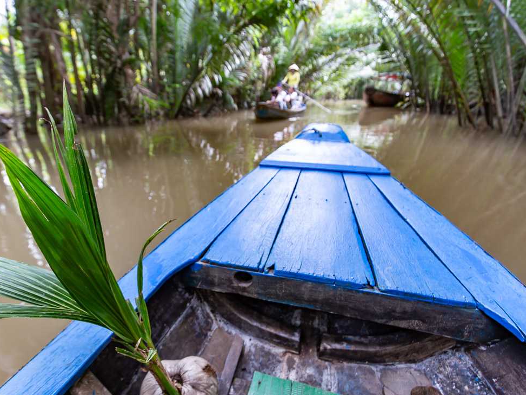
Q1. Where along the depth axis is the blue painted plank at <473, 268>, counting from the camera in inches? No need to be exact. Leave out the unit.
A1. 48

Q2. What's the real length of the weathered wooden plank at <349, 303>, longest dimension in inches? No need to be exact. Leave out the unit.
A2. 42

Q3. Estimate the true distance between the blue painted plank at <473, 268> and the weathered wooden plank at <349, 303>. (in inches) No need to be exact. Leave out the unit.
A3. 19

